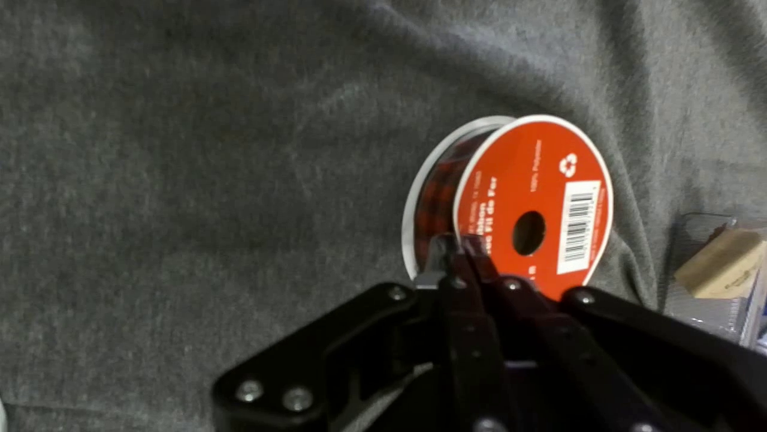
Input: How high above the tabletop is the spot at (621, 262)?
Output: 0 millimeters
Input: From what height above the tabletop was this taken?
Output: 158 millimeters
